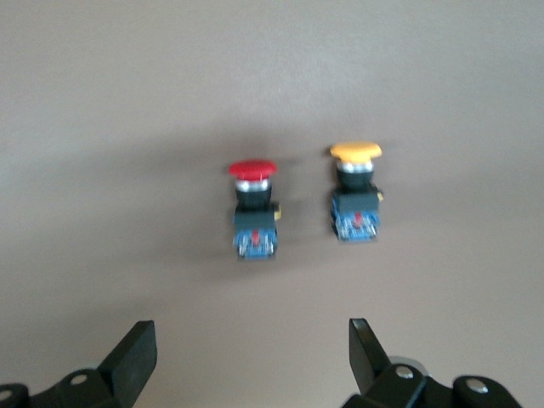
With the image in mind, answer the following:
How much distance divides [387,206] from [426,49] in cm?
13.1

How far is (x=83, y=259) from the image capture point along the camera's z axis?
11.70 inches

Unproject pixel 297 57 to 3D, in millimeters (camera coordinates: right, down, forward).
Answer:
(19, -116, 256)

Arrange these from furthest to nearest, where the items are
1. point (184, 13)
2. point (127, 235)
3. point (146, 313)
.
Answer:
point (146, 313) > point (127, 235) > point (184, 13)

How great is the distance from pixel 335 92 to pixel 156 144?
152 millimetres

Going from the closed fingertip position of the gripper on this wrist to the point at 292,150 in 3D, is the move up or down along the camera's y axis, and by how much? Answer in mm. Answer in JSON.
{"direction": "up", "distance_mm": 106}

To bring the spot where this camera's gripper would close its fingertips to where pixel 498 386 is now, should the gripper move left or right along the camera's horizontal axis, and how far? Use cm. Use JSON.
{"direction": "right", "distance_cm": 7.6}

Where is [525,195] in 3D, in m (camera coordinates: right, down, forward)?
(0.227, -0.008, 0.294)

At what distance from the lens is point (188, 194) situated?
0.284 metres

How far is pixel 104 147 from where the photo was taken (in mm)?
270

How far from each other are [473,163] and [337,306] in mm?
179

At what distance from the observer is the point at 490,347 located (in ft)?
1.109

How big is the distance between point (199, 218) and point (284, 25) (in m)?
0.171

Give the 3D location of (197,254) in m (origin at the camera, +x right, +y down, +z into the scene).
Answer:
(-0.069, 0.045, 0.299)

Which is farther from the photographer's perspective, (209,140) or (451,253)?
(451,253)

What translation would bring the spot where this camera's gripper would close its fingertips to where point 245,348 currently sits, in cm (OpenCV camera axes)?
(-1.8, 8.3, 16.4)

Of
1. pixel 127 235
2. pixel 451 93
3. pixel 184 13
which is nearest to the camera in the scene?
pixel 184 13

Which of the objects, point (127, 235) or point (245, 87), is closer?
point (245, 87)

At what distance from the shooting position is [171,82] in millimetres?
259

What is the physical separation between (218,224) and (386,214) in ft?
0.495

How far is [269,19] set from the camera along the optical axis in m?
0.248

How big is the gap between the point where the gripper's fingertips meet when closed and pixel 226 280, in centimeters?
14.8

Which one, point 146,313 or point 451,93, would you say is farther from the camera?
point 146,313

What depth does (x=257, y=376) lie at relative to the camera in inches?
13.31

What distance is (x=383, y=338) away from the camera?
330 mm

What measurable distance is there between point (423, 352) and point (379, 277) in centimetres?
10.3

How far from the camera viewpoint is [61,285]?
0.303m
